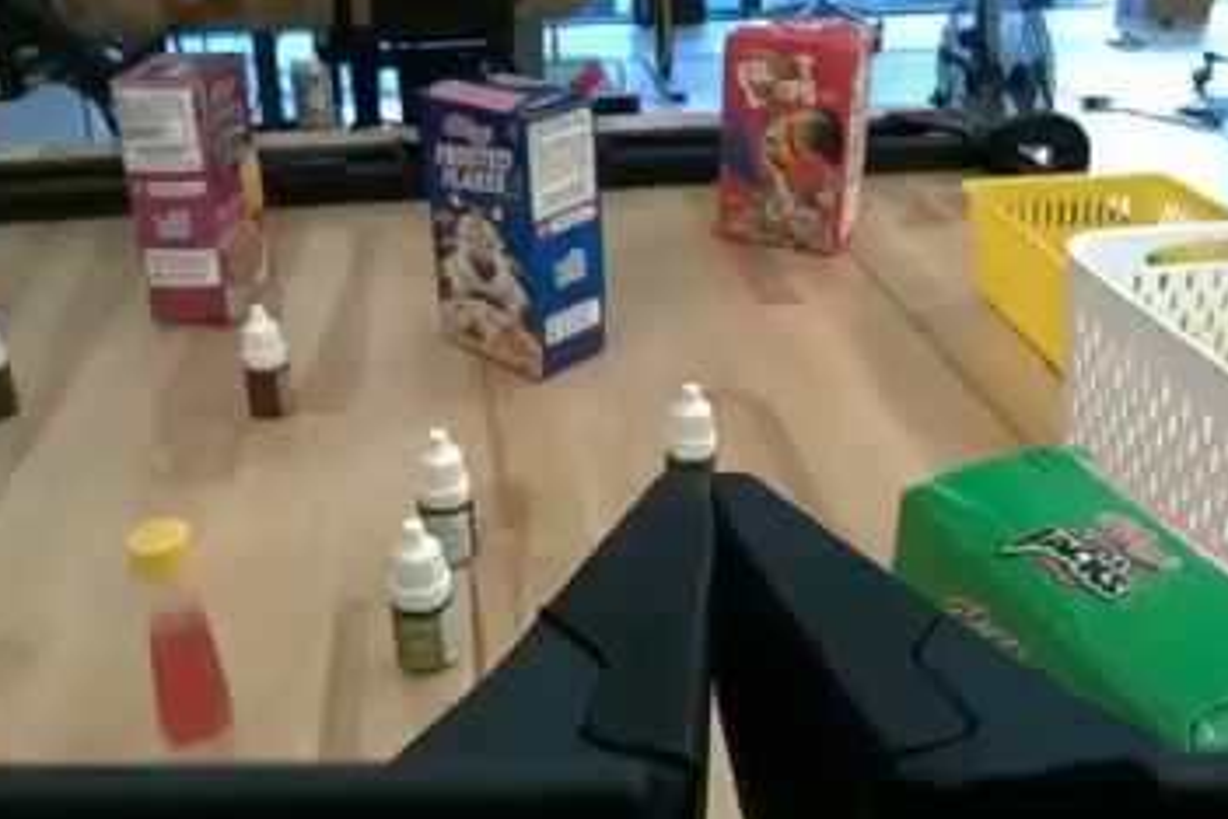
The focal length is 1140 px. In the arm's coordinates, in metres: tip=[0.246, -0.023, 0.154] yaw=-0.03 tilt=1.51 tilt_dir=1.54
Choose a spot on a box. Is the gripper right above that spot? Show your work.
Box: at (505, 124)
Spot straight below the gripper: below the picture
Offset right in the picture ≈ -0.061 m
Offset up in the picture ≈ 0.370 m
Picture right, in the arm's axes = (cos(yaw), sin(yaw)) = (cos(-0.03), sin(-0.03)) = (1.000, -0.030)
Picture up, in the arm's axes = (-sin(yaw), cos(yaw)) = (0.030, 1.000)
Move = offset right × picture right + offset up × picture up = -0.061 × (1.000, -0.030) + 0.370 × (0.030, 1.000) = (-0.050, 0.372) m
New position = tip + move = (0.246, -0.023) + (-0.050, 0.372) = (0.196, 0.349) m
Distance to move = √((-0.050)² + 0.372²) = 0.375 m
Lined up (within 0.02 m)? 0.375 ≥ 0.02, so no
